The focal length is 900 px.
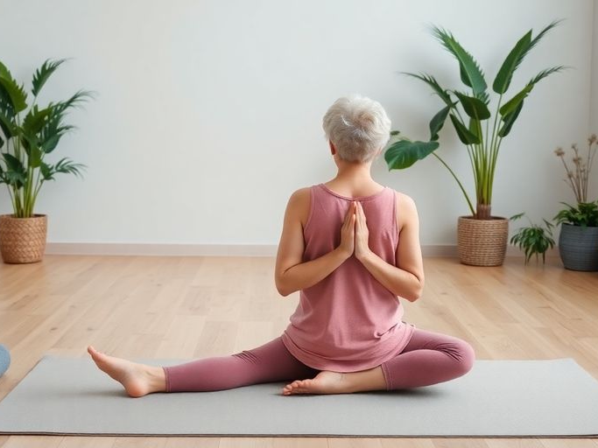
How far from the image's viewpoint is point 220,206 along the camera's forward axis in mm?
5156

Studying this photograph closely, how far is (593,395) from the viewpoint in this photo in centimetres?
262

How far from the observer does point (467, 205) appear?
519 centimetres

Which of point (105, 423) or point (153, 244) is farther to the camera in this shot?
point (153, 244)

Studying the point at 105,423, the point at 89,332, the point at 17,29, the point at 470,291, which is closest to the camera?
the point at 105,423

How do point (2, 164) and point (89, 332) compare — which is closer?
point (89, 332)

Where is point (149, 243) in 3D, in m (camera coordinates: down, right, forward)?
(0.11, -0.86, 5.16)

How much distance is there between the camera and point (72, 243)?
5.15m

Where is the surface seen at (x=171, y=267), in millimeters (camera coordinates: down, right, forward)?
(231, -680, 4778)

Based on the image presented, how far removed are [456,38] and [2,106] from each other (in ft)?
8.19

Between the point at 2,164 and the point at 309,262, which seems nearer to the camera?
the point at 309,262

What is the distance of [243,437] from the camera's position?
2260mm

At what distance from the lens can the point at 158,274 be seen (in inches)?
180

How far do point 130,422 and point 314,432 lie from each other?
0.48 metres

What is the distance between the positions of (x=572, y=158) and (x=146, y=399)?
3376mm

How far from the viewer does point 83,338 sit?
3271 millimetres

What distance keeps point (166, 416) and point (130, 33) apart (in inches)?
124

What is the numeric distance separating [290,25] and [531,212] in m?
1.72

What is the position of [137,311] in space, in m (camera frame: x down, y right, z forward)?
(0.36, -0.66, 3.70)

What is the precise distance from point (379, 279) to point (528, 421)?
53 centimetres

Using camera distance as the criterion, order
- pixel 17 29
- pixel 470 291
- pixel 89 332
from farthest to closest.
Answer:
pixel 17 29 > pixel 470 291 > pixel 89 332

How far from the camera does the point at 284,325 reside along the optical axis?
3.48 metres

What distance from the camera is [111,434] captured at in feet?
7.41
